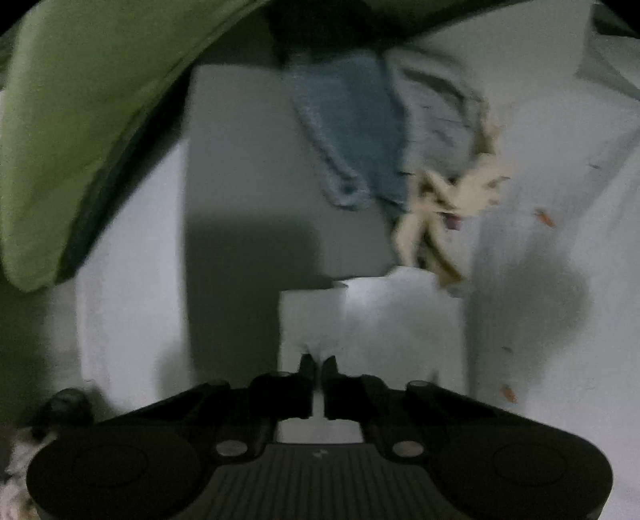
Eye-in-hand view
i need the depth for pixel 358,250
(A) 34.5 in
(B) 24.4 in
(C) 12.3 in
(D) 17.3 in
C

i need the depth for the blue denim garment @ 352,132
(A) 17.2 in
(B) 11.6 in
B

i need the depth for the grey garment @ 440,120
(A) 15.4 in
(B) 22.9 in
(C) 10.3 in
A

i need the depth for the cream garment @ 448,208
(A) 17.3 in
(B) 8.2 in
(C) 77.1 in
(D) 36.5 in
A

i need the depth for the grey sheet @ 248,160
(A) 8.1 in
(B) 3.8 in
A

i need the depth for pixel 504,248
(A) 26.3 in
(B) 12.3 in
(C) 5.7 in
A

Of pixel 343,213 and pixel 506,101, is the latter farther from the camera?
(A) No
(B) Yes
B

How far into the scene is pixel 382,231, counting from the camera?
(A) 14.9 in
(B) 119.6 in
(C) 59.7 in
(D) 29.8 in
A

